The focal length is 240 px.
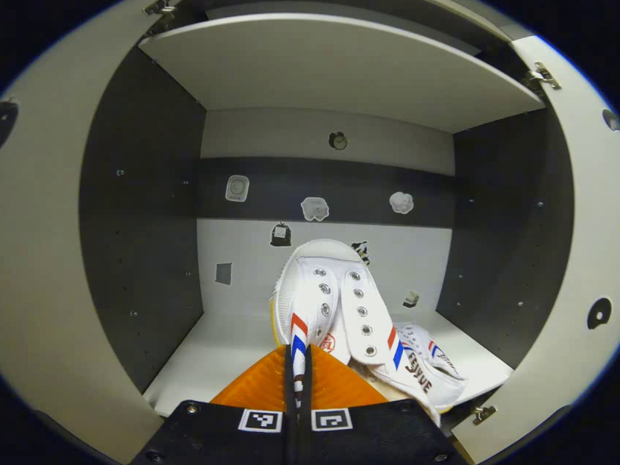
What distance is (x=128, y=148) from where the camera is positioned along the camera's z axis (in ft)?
0.53

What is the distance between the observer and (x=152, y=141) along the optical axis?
0.670 feet

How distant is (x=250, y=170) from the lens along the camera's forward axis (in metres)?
0.36

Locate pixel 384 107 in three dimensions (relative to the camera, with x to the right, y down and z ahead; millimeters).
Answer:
(125, -234, 324)

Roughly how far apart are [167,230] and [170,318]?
0.14 metres

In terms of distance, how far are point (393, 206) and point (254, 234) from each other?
247 mm

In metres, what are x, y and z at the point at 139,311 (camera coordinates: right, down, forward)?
(-0.184, 0.096, 0.192)

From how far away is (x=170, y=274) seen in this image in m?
0.28

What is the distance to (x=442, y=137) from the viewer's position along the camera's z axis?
0.38 metres

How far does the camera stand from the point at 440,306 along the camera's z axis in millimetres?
421

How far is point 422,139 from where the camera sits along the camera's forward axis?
1.236ft

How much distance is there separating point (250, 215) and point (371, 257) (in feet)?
0.73

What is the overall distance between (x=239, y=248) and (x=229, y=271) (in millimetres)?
51

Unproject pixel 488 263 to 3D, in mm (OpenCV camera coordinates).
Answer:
(290, 52, 295)

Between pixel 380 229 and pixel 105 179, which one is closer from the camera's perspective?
pixel 105 179

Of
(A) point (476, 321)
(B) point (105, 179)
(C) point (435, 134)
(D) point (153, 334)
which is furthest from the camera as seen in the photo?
(C) point (435, 134)

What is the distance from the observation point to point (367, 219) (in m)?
0.39

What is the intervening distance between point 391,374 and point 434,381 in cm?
11.4

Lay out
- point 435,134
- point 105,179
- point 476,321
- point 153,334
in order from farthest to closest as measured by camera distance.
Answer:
point 435,134, point 476,321, point 153,334, point 105,179

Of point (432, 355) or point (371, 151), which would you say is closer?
point (432, 355)

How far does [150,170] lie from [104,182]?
0.08 metres

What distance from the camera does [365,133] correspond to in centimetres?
36.6

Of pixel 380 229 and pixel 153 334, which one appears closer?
pixel 153 334
